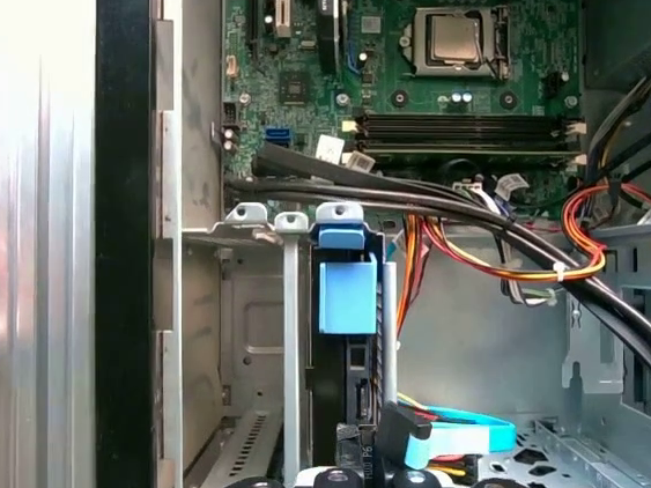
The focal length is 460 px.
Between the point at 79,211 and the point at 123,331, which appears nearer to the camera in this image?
the point at 123,331

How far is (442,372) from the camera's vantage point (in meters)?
0.320

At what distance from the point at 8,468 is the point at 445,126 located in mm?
387

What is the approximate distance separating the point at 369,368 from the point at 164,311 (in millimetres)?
77

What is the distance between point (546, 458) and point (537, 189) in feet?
0.567

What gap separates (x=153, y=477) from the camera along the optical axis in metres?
0.150

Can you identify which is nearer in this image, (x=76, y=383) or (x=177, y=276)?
(x=177, y=276)

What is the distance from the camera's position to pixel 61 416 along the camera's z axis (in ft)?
1.062

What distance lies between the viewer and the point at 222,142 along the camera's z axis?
31.1cm

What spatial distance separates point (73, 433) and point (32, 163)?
194 mm

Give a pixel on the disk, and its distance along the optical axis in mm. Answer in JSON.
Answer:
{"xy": [348, 293], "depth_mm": 168}

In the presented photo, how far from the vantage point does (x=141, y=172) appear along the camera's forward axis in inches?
6.03

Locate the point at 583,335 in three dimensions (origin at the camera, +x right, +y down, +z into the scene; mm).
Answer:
(152, 54, 261)

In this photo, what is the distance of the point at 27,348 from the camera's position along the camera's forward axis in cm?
32.7

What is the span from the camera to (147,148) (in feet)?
0.504

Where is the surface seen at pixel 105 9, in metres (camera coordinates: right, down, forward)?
(-0.073, -0.077, 0.156)

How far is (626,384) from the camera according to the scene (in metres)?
0.307
